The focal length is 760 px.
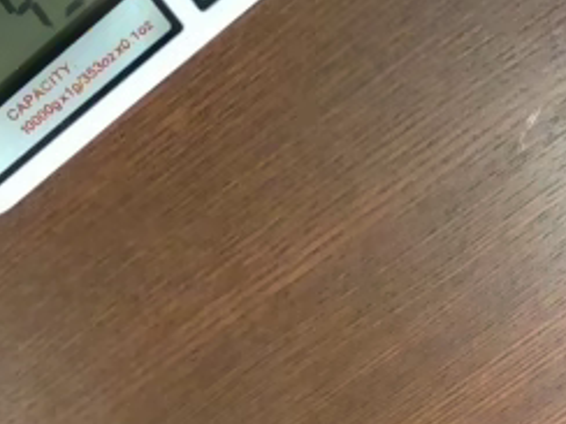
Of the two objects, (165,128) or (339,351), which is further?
(339,351)

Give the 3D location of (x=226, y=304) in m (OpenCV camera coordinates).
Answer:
(-0.017, 0.027, 0.217)

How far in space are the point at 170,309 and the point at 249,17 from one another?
0.274 feet

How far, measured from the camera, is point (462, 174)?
0.222 metres

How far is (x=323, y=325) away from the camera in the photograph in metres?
0.226

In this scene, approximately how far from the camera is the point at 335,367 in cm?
23.1

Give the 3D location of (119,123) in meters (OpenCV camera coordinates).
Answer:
(-0.043, -0.023, 0.196)

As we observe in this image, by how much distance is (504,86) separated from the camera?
21.7 centimetres

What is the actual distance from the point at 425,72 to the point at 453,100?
0.038 ft

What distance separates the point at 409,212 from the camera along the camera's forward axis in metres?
0.222

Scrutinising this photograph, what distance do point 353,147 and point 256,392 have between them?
0.079m

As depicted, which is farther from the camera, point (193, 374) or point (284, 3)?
point (193, 374)

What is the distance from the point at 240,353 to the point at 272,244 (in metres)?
0.035

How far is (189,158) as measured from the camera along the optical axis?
7.98 inches

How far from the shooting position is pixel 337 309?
22.5 cm

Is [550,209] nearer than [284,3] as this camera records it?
No

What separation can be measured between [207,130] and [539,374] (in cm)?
13.1

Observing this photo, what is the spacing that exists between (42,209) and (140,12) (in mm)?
61

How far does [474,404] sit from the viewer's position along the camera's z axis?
246 millimetres

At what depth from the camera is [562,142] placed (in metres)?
0.226

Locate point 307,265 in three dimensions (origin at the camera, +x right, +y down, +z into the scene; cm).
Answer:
(0.6, 1.5, 21.9)
